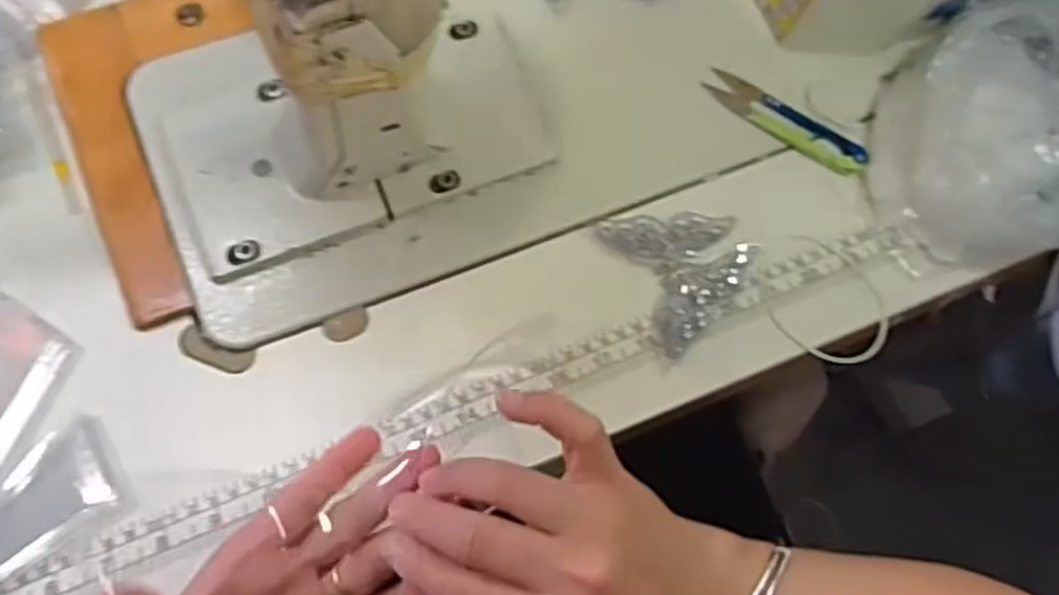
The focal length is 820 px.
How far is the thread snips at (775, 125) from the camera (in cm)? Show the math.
Edge pixels: (702, 83), (861, 172)
True size: about 10.9 cm
Apparent size = sqrt((861 - 702)^2 + (172 - 83)^2) = 182 px
Depth = focal length * true size / apparent size = 820 * 10.9 / 182 = 49.1 cm
